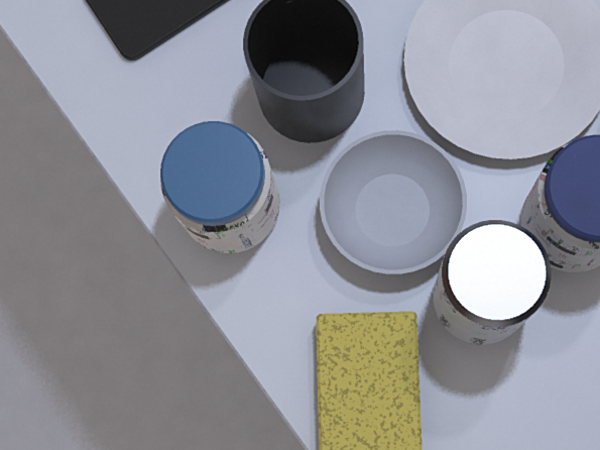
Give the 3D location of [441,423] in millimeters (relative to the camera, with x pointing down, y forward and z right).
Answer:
(137, 874, 97)

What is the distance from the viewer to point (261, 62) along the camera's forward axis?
89.6 cm

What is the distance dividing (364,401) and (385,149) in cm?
17.7

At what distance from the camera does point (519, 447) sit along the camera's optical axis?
34.16 inches

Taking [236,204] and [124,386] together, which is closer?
[236,204]

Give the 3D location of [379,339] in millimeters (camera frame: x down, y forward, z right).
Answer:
(78, 861, 54)

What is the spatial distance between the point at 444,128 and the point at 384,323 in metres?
0.145

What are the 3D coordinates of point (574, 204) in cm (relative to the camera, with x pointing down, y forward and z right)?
(-1.3, 77.3, 16.7)

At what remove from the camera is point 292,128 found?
88.3 cm

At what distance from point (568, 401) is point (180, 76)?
36.2 cm

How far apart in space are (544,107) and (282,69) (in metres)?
0.189

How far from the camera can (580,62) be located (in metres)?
0.905

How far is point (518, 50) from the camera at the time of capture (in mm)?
915

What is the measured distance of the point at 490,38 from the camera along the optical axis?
3.013 ft

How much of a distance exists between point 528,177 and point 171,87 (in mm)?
267

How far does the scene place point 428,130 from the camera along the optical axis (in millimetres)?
913

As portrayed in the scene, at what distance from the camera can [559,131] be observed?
2.926 feet

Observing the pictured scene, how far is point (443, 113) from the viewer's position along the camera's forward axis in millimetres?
901

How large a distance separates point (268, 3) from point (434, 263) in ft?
0.715
